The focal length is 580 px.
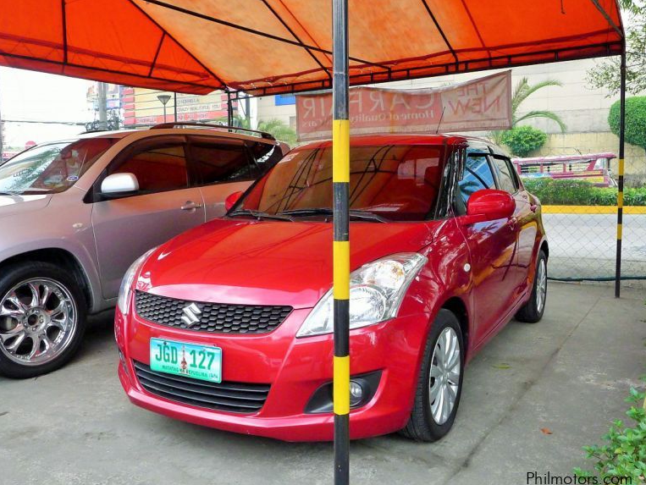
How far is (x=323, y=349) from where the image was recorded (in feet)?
8.01

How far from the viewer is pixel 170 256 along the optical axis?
3145 mm

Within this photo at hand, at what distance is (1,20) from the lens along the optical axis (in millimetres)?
5722

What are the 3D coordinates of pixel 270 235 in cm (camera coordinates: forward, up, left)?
(322, 4, 29)

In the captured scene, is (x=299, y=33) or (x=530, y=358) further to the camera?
(x=299, y=33)

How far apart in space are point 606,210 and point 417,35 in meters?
14.3

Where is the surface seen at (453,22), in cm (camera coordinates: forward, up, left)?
(600, 230, -136)

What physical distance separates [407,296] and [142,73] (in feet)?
20.3

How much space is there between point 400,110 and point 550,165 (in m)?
20.2

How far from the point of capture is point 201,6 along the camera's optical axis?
6.29 metres

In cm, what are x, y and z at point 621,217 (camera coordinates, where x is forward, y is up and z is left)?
(627, 28, -325)

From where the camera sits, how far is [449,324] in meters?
2.91

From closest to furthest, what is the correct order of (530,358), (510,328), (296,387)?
(296,387) < (530,358) < (510,328)

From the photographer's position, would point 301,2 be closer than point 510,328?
No

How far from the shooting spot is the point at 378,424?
254cm

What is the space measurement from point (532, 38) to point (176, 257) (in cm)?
474

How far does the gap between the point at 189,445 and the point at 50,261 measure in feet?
6.39

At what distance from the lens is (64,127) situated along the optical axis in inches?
1308

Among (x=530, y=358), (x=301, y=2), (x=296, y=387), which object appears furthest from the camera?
(x=301, y=2)

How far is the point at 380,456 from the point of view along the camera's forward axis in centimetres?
277

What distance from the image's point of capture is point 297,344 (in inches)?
96.4

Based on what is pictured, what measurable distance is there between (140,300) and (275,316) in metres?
0.81

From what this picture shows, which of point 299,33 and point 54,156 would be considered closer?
point 54,156
